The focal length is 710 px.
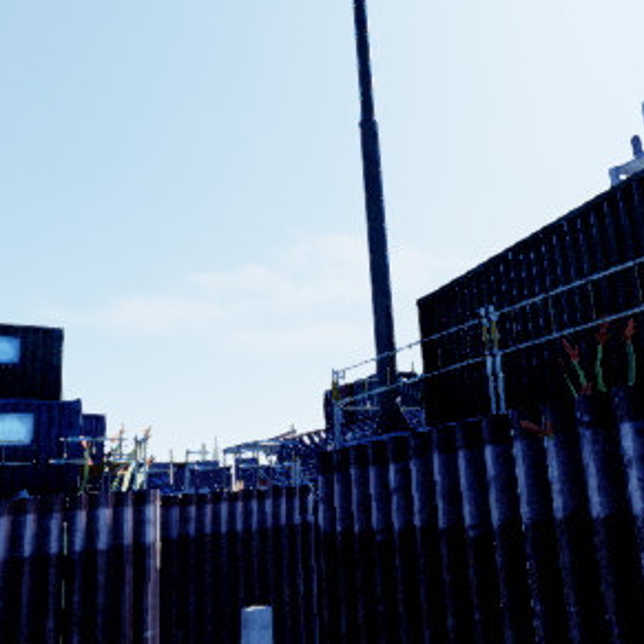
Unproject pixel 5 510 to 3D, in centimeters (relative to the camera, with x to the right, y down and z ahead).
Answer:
(-653, 403, 1694)

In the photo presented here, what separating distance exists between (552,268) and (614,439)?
3141 mm

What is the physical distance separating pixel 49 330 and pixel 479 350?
1611cm

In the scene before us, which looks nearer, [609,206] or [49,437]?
[609,206]

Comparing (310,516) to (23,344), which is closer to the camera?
(23,344)

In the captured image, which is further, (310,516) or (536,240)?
(310,516)

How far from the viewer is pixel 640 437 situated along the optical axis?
6.38 meters

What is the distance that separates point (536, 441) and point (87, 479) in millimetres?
18497

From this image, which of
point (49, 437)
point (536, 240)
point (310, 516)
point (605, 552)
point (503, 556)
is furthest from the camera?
point (310, 516)

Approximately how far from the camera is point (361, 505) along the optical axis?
10.5 metres

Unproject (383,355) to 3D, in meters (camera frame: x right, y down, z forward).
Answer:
(1.04, 0.50, 10.77)

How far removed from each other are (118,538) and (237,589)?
6.32 metres

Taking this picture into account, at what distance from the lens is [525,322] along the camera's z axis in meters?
9.75

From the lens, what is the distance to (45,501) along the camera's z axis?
17431 mm

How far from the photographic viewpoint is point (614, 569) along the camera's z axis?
21.3ft

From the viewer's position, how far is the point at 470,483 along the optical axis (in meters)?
8.43

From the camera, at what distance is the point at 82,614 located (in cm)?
1729

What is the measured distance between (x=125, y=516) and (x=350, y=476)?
8899 mm

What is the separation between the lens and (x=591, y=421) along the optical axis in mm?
6870

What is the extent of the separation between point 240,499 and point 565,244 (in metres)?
17.0

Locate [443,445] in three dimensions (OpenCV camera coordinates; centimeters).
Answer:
(163, 159, 897)

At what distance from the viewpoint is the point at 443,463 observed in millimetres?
8922

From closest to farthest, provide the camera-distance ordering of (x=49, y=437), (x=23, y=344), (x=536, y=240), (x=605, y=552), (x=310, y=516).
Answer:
(x=605, y=552)
(x=536, y=240)
(x=49, y=437)
(x=23, y=344)
(x=310, y=516)
